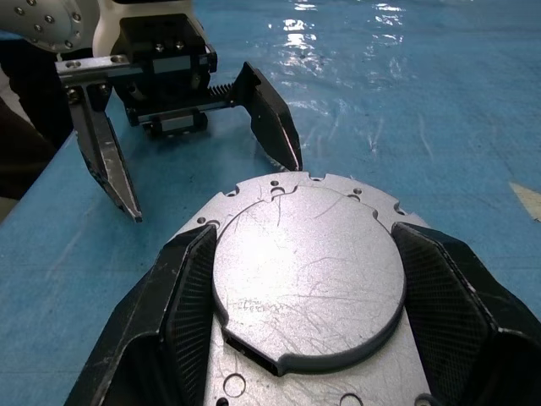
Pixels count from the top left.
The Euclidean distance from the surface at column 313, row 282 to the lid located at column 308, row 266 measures 0.2 inches.
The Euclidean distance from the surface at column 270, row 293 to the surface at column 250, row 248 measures 0.6 inches.
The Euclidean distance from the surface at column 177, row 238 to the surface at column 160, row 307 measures 1.1 inches.
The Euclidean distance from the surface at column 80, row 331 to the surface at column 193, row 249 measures 3.7 inches.
